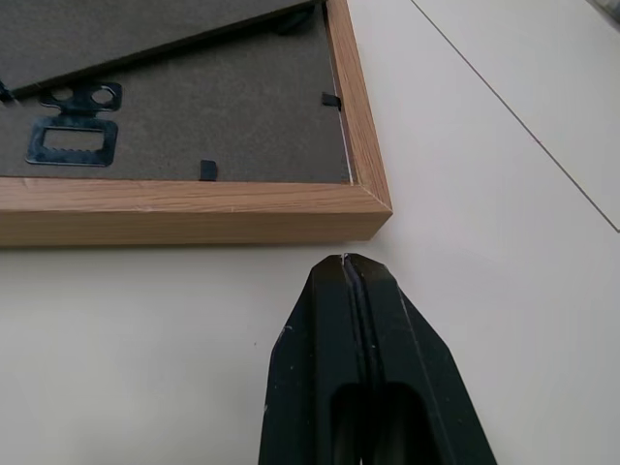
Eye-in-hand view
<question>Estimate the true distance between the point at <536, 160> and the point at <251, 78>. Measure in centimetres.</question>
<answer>13 centimetres</answer>
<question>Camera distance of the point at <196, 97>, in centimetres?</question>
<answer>12 centimetres</answer>
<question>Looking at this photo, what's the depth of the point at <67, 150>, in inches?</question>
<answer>4 inches</answer>
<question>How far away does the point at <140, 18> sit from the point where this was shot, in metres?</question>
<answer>0.12 metres</answer>
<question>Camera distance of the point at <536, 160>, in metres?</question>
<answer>0.17 metres</answer>
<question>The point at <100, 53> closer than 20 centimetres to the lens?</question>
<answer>yes</answer>
